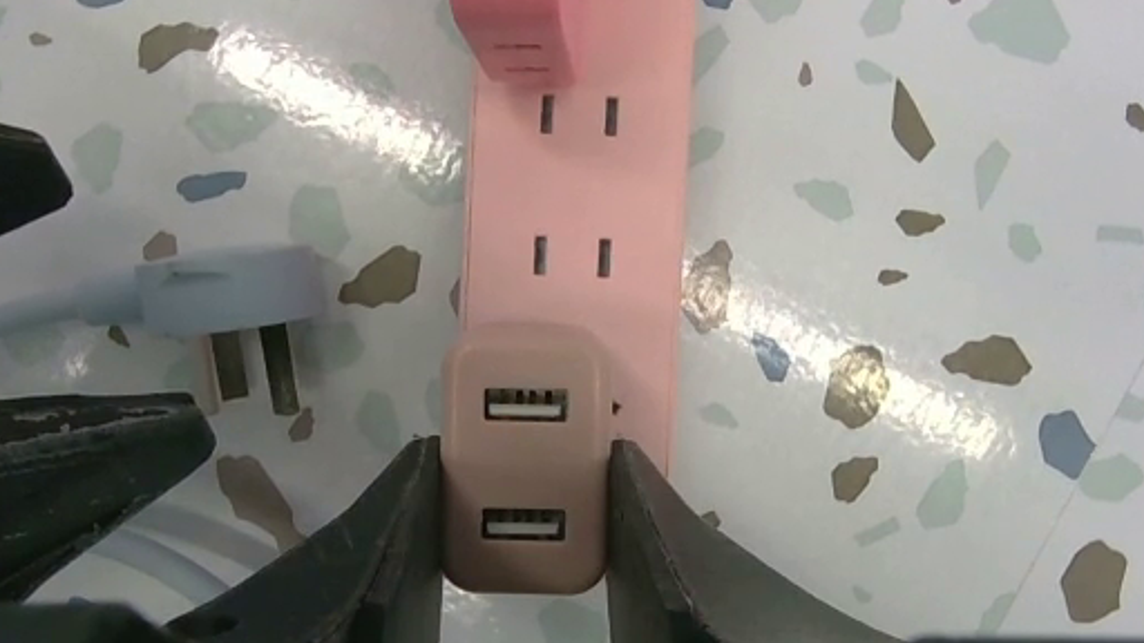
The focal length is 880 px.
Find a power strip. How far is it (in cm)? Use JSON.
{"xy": [577, 166], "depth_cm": 17.2}
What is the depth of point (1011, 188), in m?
0.198
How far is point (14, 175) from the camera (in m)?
0.137
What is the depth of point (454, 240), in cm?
20.2
